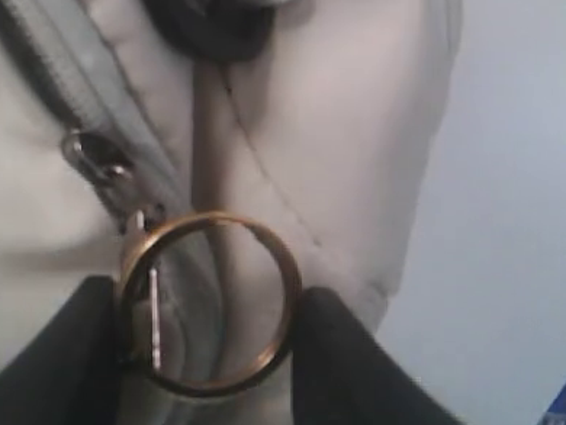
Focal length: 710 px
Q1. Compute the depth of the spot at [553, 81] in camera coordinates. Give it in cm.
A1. 38.2 cm.

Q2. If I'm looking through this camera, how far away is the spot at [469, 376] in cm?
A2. 40.4 cm.

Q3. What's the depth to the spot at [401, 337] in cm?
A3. 37.1 cm.

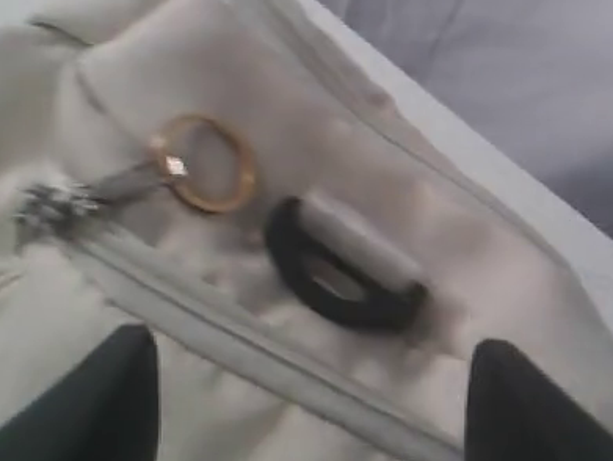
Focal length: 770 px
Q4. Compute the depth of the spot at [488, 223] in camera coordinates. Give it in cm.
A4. 22.5 cm.

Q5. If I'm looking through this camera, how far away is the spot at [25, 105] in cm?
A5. 25.0 cm.

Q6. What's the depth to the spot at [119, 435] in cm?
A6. 9.9 cm.

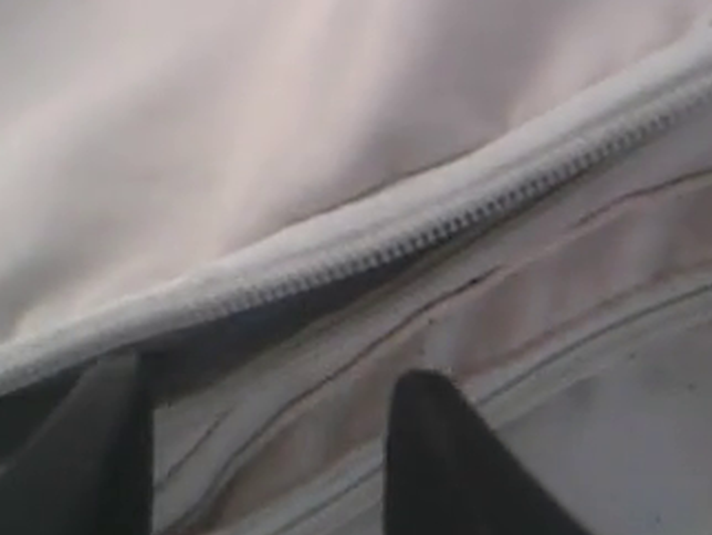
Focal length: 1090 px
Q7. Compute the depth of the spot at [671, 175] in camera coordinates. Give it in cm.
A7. 16.8 cm.

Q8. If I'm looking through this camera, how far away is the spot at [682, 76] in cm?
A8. 15.0 cm.

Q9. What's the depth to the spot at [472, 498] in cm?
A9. 9.3 cm.

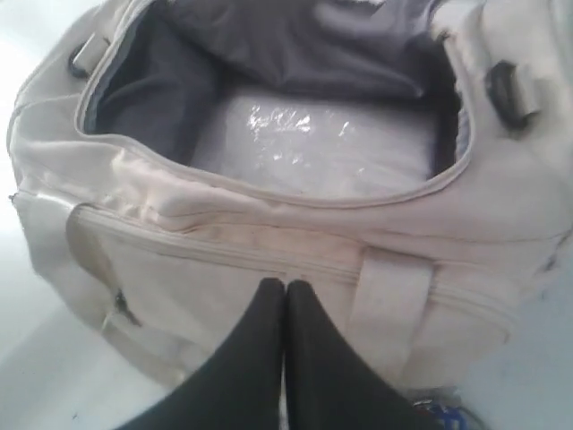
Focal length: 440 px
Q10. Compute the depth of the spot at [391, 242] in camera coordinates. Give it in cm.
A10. 25.1 cm.

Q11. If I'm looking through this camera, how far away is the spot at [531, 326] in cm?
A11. 36.7 cm.

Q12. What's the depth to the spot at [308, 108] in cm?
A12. 45.9 cm.

